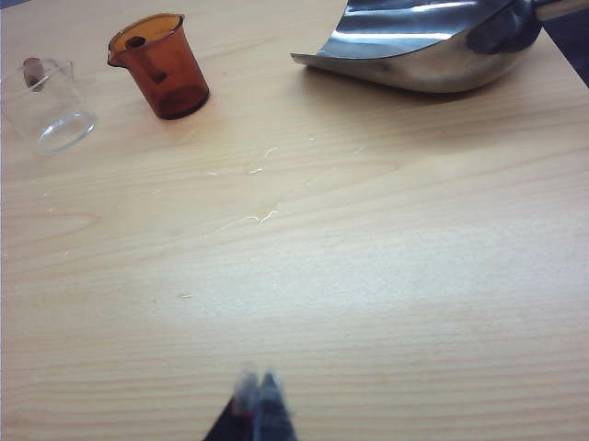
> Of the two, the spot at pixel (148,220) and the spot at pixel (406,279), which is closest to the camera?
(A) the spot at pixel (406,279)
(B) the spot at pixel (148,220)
A
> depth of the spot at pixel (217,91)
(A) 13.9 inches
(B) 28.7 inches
A
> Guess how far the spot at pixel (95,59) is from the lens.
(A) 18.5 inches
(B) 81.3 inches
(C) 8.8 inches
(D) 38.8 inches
A
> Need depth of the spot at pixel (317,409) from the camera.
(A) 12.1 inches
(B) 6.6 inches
B
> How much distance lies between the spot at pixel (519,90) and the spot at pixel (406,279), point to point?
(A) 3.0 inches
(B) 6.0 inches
B
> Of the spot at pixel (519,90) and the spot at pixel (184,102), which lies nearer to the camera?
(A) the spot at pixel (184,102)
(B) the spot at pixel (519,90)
B
